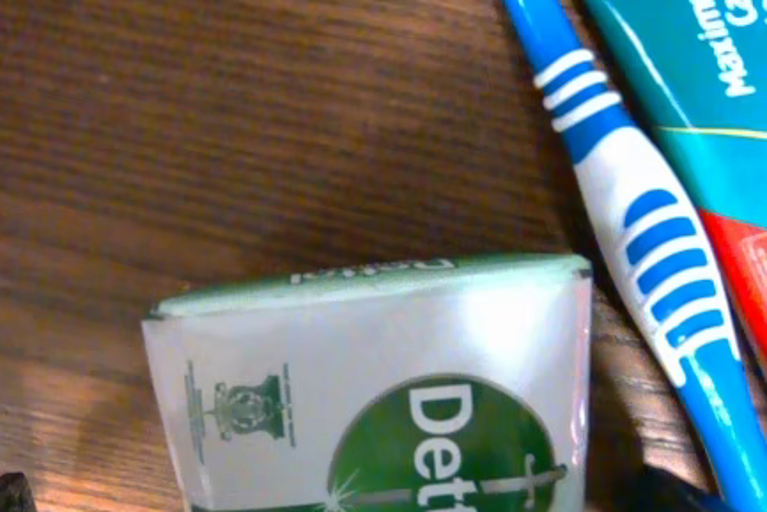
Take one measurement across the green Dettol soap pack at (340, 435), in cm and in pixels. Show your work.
Actual span ≈ 5.3 cm
Edges: (169, 435), (585, 435)
Span in the image = 585 - 169 = 416 px
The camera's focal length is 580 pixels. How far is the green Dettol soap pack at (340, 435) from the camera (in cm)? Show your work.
Distance from the camera = focal length · actual span / span in the image = 580 · 5.3 / 416 = 7.4 cm
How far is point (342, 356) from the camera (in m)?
0.069
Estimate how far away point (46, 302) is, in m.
0.098
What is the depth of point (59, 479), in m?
0.104
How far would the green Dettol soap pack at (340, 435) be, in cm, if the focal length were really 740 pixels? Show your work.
Distance from the camera = focal length · actual span / span in the image = 740 · 5.3 / 416 = 9.4 cm
